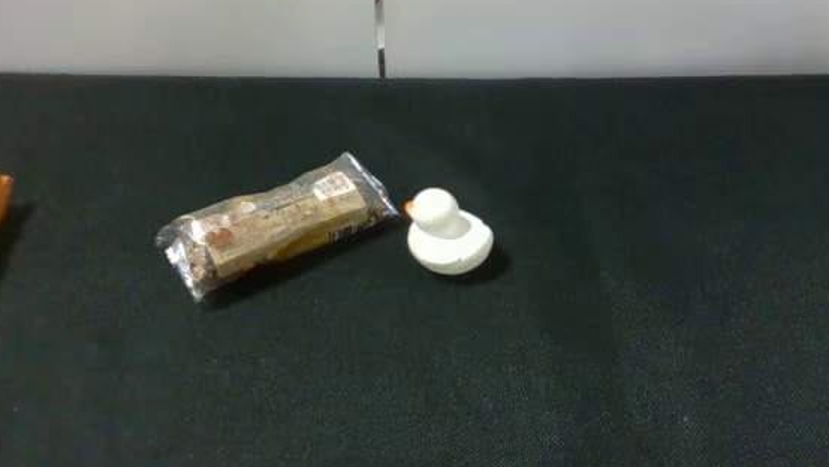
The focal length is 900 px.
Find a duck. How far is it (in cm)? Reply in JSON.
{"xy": [448, 240], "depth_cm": 51.8}
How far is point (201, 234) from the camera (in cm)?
50.2
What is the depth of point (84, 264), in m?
0.531
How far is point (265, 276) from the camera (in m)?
0.527
